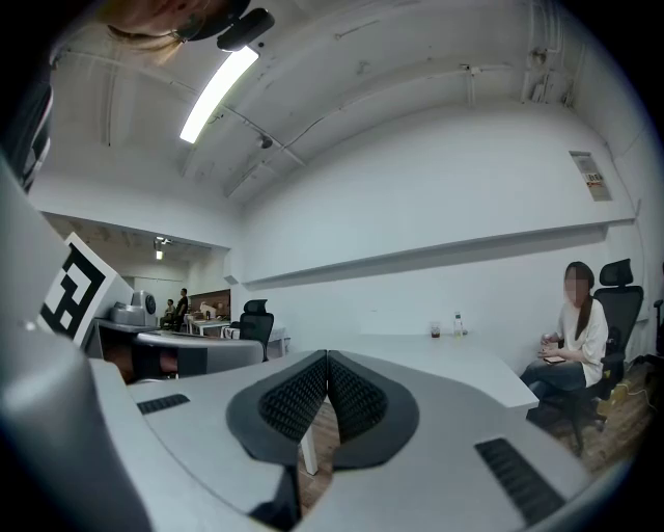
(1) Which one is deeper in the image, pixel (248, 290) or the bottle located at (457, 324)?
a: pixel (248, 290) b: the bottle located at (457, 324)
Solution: a
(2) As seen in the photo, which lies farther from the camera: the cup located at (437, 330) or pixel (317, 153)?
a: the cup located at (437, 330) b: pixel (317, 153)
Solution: b
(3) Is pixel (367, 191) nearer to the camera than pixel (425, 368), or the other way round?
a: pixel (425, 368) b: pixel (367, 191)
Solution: a
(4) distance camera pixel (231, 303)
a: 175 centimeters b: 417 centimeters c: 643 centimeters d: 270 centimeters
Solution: d
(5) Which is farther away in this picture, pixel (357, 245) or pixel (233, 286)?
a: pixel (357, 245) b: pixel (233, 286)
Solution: b
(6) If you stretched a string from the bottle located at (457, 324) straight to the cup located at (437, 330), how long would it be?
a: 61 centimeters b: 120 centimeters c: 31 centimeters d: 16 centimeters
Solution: d
